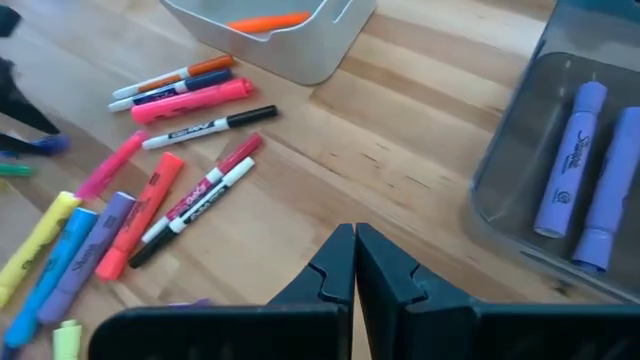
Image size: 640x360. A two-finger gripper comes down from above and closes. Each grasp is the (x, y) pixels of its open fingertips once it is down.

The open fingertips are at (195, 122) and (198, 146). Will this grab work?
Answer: Yes

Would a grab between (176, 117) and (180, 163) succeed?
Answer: No

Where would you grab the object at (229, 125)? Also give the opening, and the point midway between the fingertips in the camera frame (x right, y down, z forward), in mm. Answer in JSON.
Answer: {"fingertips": [[209, 116], [211, 146]], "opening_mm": 32, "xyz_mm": [-110, -47, 306]}

